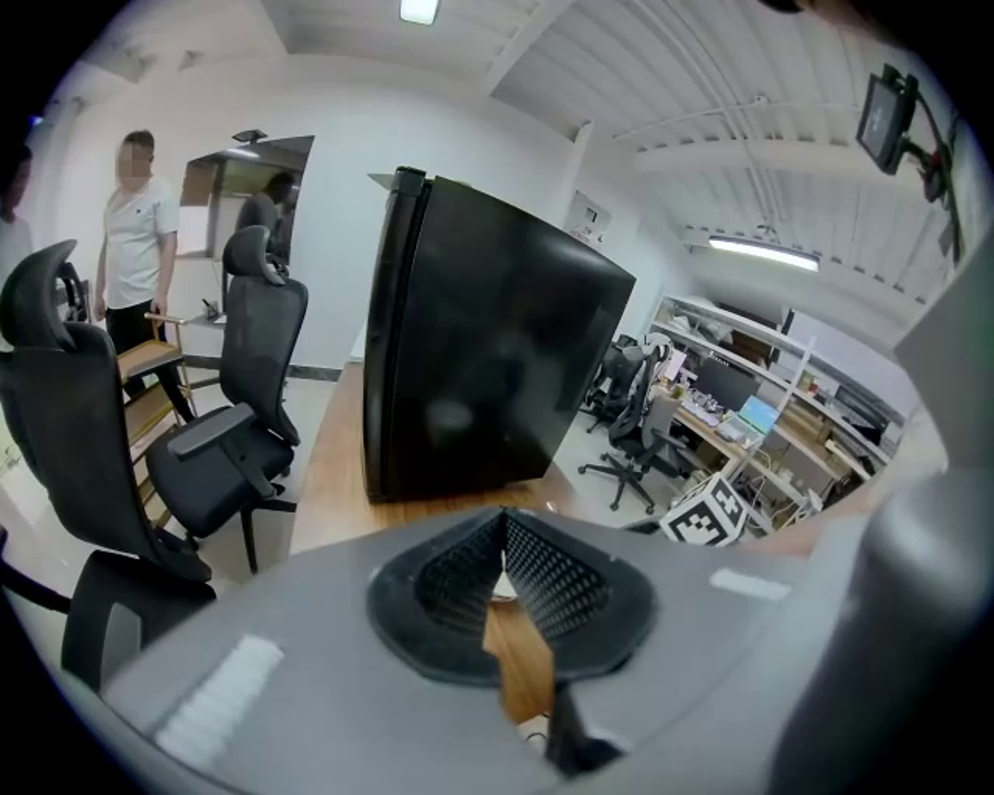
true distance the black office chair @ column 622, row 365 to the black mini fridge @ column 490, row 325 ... 224.4 centimetres.
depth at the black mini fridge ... 28.9 centimetres.
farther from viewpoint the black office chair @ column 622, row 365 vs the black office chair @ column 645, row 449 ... The black office chair @ column 622, row 365.
